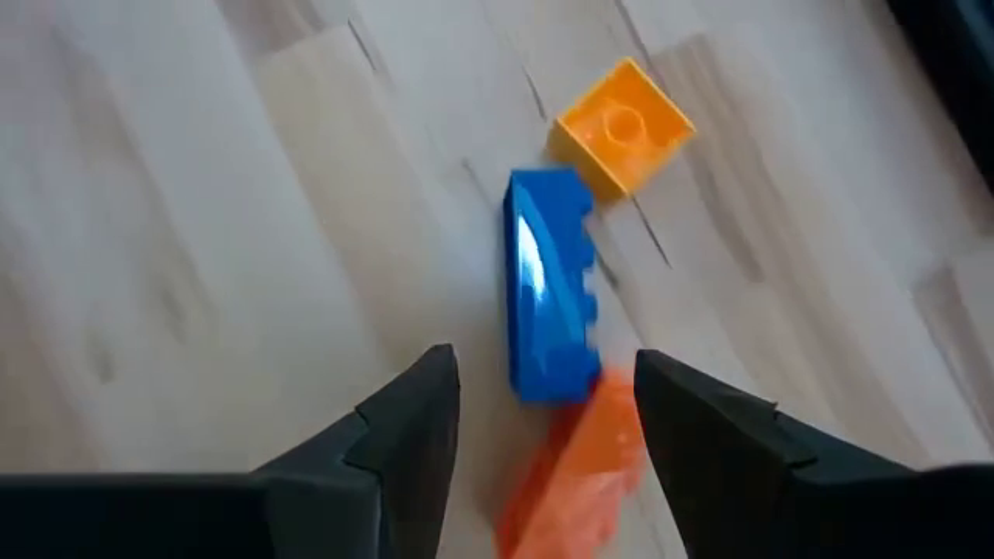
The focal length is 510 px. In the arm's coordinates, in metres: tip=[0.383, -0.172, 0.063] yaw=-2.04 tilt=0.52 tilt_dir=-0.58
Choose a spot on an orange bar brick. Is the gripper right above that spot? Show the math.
Orange bar brick: pixel (578, 463)
Where the gripper would land: (534, 366)
Offset right in the picture ~ 0.012 m
Offset up in the picture ~ -0.026 m
Picture right, in the arm's axes = (cos(yaw), sin(yaw)) = (cos(-2.04), sin(-2.04)) = (-0.452, -0.892)
Picture up, in the arm's axes = (-sin(yaw), cos(yaw)) = (0.892, -0.452)
Move = offset right * picture right + offset up * picture up = 0.012 * (-0.452, -0.892) + (-0.026) * (0.892, -0.452) = (-0.029, 0.001) m
Target = tip + move = (0.383, -0.172) + (-0.029, 0.001) = (0.354, -0.171) m
Length of the move = sqrt((-0.029)**2 + 0.001**2) = 0.029 m
Lined up (within 0.02 m)? 0.029 >= 0.02, so no
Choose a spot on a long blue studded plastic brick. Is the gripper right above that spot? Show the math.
Long blue studded plastic brick: pixel (550, 295)
Where the gripper would land: (534, 366)
Offset right in the picture ~ 0.003 m
Offset up in the picture ~ 0.020 m
Picture right, in the arm's axes = (cos(yaw), sin(yaw)) = (cos(-2.04), sin(-2.04)) = (-0.452, -0.892)
Picture up, in the arm's axes = (-sin(yaw), cos(yaw)) = (0.892, -0.452)
Move = offset right * picture right + offset up * picture up = 0.003 * (-0.452, -0.892) + 0.020 * (0.892, -0.452) = (0.016, -0.012) m
Target = tip + move = (0.383, -0.172) + (0.016, -0.012) = (0.399, -0.184) m
Length of the move = sqrt(0.016**2 + (-0.012)**2) = 0.02000 m
Lined up (within 0.02 m)? 0.02000 >= 0.02, so no
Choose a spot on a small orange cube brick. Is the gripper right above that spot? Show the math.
Small orange cube brick: pixel (623, 126)
Where the gripper would land: (534, 366)
Offset right in the picture ~ 0.029 m
Offset up in the picture ~ 0.075 m
Picture right, in the arm's axes = (cos(yaw), sin(yaw)) = (cos(-2.04), sin(-2.04)) = (-0.452, -0.892)
Picture up, in the arm's axes = (-sin(yaw), cos(yaw)) = (0.892, -0.452)
Move = offset right * picture right + offset up * picture up = 0.029 * (-0.452, -0.892) + 0.075 * (0.892, -0.452) = (0.054, -0.060) m
Target = tip + move = (0.383, -0.172) + (0.054, -0.060) = (0.437, -0.232) m
Length of the move = sqrt(0.054**2 + (-0.060)**2) = 0.081 m
Lined up (within 0.02 m)? 0.081 >= 0.02, so no
